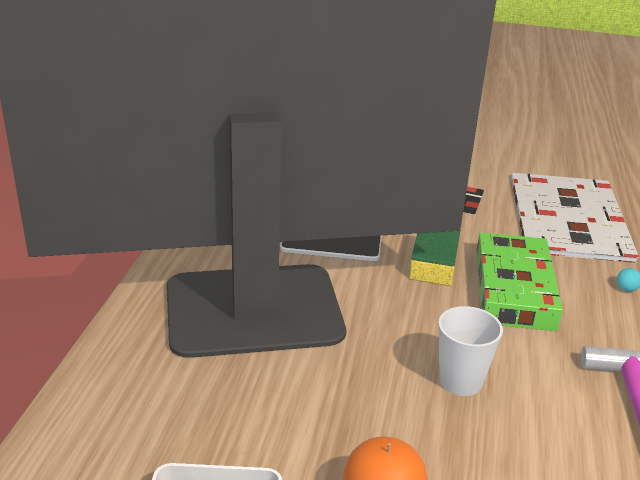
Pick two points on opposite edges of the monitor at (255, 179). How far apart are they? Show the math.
True size: about 53.0 cm
Edges: (14, 179), (467, 179)
Apparent size = 467 - 14 = 453 px
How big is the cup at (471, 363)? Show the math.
True size: about 10.1 cm
Edges: (471, 307), (471, 395)
Apparent size = 395 - 307 = 88 px
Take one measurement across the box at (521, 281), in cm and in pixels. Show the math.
True size: about 10.1 cm
Edges: (478, 278), (556, 285)
Apparent size = sqrt((556 - 478)^2 + (285 - 278)^2) = 78 px
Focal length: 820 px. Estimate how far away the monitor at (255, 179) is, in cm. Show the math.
Depth = focal length * true size / apparent size = 820 * 53.0 / 453 = 95.9 cm
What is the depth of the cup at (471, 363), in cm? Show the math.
Depth = focal length * true size / apparent size = 820 * 10.1 / 88 = 94.1 cm
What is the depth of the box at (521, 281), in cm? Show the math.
Depth = focal length * true size / apparent size = 820 * 10.1 / 78 = 106.2 cm
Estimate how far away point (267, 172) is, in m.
0.932
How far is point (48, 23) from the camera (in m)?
0.827
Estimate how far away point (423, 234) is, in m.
1.174
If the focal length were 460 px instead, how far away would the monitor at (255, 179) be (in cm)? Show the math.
Depth = focal length * true size / apparent size = 460 * 53.0 / 453 = 53.8 cm
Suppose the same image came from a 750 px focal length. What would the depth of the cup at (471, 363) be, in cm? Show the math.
Depth = focal length * true size / apparent size = 750 * 10.1 / 88 = 86.1 cm
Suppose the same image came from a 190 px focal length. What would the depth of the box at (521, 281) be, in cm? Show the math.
Depth = focal length * true size / apparent size = 190 * 10.1 / 78 = 24.6 cm
